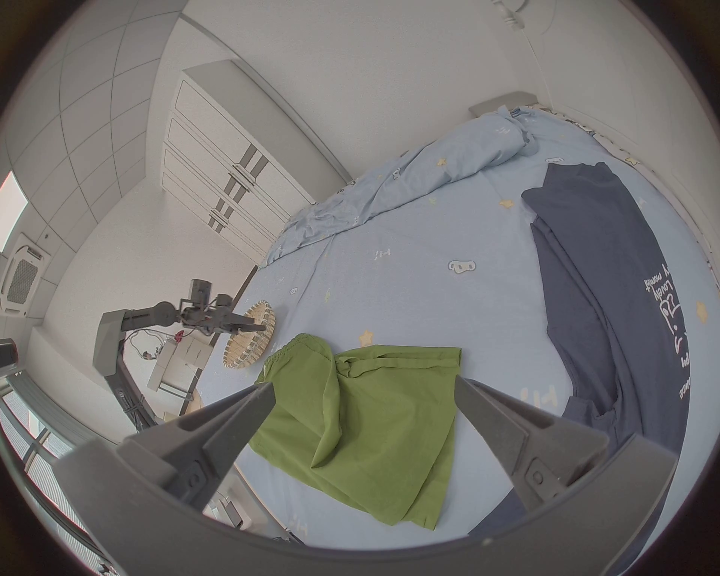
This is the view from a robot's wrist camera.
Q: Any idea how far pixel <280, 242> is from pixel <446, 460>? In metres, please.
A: 1.281 m
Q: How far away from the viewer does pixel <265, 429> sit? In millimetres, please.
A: 345 mm
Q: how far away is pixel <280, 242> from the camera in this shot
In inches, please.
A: 46.5 in
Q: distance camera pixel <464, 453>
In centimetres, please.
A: 17.6 cm
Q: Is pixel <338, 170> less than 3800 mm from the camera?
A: yes
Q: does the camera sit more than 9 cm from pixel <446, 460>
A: yes
